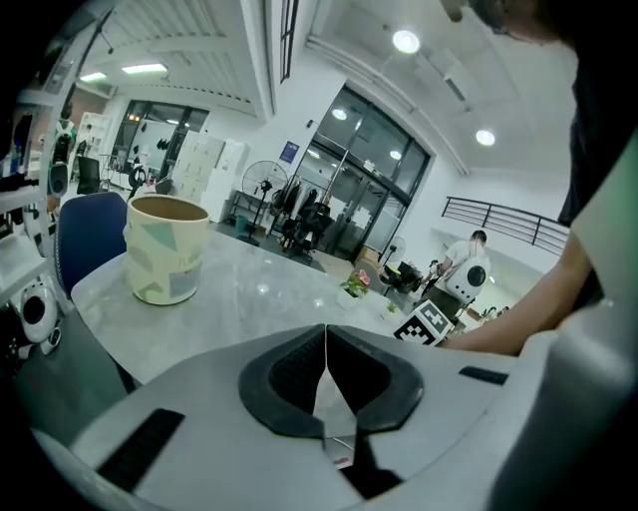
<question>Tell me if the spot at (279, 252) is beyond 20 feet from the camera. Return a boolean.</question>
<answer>False</answer>
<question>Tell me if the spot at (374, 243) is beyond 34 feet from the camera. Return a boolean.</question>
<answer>False</answer>
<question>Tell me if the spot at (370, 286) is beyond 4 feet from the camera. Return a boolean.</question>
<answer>True</answer>
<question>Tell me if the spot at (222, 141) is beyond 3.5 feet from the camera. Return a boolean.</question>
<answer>True</answer>
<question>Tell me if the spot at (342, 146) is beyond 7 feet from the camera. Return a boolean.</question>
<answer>True</answer>
